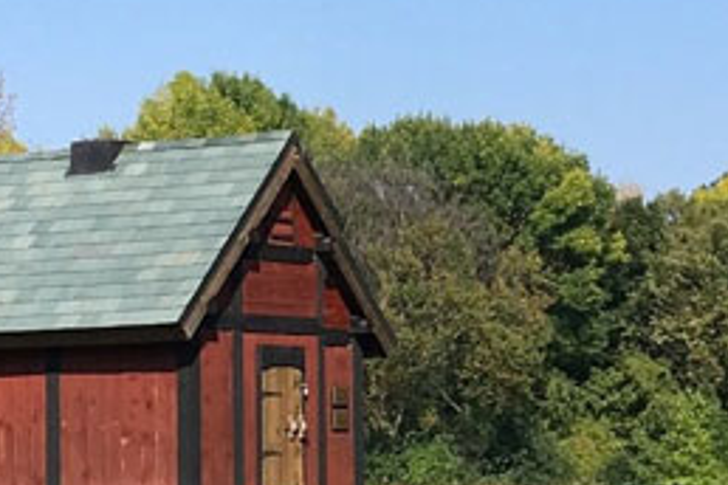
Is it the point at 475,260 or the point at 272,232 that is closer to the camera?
the point at 272,232

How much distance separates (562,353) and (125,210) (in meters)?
44.8

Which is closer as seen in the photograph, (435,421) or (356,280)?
(356,280)

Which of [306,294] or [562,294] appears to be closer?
[306,294]

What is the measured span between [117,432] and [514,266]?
40844 mm

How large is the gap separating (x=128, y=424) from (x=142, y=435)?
0.28 metres

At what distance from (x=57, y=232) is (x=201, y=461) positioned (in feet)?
15.2

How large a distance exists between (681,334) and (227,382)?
42654 mm

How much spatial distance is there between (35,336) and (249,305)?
3.16 m

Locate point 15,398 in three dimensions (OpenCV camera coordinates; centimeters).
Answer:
(-506, 228, 3316)

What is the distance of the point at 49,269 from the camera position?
33.5m

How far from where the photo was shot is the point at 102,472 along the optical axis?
3242 centimetres

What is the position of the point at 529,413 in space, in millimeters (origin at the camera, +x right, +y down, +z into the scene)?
(5208, 5386, 71902)

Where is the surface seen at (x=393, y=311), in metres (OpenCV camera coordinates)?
(0.88, 2.05, 67.60)

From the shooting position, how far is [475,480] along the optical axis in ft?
209

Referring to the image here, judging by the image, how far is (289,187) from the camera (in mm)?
34460

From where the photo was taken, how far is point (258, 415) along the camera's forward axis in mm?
33354

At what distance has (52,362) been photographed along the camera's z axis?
32883 millimetres

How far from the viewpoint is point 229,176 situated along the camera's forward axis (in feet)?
111

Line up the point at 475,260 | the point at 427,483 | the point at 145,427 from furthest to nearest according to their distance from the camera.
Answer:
1. the point at 475,260
2. the point at 427,483
3. the point at 145,427

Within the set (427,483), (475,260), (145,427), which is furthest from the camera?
(475,260)

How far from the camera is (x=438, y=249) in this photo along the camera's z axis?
7049cm

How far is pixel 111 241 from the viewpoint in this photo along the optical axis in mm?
33527
